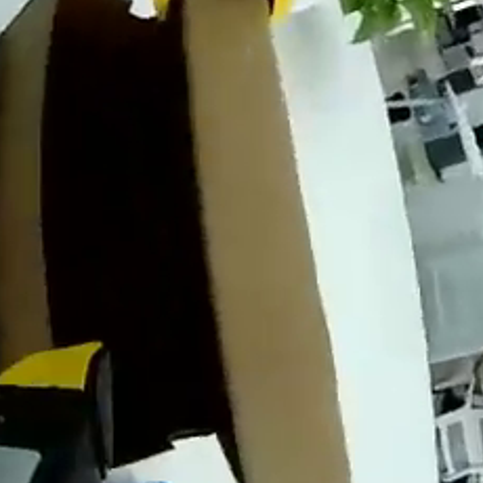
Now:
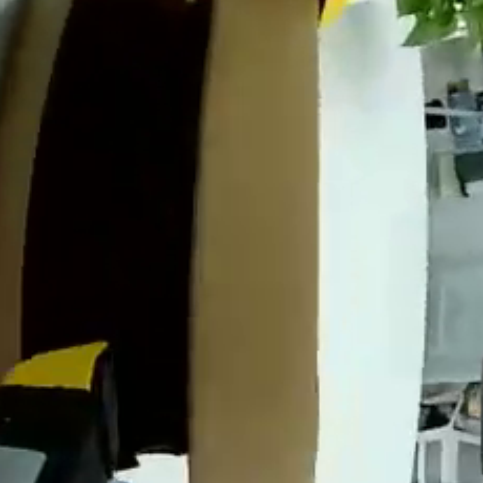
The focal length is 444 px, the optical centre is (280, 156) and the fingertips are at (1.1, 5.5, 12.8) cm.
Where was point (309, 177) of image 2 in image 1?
[292, 179]
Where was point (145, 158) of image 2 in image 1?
[136, 170]
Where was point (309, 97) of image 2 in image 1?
[278, 103]
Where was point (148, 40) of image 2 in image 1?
[122, 66]
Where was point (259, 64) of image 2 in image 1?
[232, 75]
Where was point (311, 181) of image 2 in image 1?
[294, 183]
